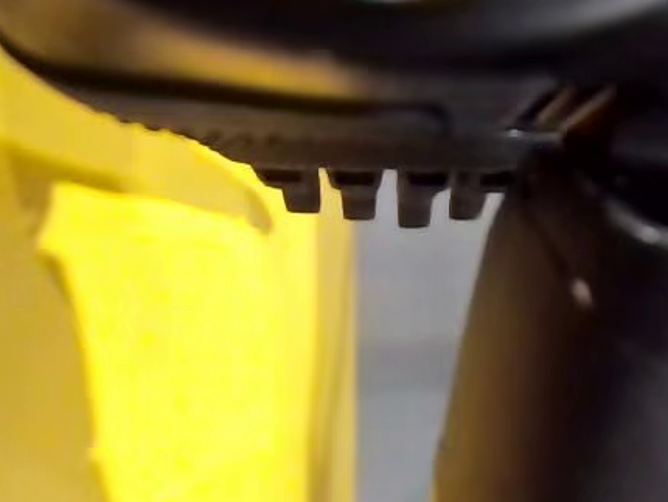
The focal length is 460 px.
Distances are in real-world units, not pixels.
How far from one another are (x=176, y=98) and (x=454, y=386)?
0.06 metres

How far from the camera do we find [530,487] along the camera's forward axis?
0.05 m

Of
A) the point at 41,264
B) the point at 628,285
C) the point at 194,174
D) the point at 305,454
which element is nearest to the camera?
the point at 628,285

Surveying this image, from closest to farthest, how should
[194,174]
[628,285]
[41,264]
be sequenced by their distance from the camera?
[628,285]
[41,264]
[194,174]

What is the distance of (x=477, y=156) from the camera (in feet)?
0.21

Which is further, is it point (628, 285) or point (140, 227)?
point (140, 227)

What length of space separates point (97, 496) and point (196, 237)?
0.281 ft

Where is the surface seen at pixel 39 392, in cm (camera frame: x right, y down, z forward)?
(-7.8, 3.8, 13.5)

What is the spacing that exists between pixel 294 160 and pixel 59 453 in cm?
11.9

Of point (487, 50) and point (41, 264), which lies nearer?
point (487, 50)

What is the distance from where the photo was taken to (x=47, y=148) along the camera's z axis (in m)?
0.14

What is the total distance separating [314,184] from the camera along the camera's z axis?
4.11 inches

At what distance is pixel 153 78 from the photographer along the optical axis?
5.5 centimetres

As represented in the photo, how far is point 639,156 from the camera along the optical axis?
0.160 ft

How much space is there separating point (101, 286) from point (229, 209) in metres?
0.06

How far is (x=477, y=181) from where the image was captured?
0.08 meters

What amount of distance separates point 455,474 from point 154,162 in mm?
140

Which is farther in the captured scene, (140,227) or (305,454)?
(305,454)

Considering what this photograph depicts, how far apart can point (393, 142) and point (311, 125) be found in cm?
1.2

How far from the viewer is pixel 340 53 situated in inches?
1.92

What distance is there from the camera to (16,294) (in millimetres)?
128

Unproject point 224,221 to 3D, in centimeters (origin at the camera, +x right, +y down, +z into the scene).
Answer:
(-4.2, -1.1, 18.9)

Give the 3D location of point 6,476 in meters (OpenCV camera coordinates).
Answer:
(-0.081, 0.056, 0.126)
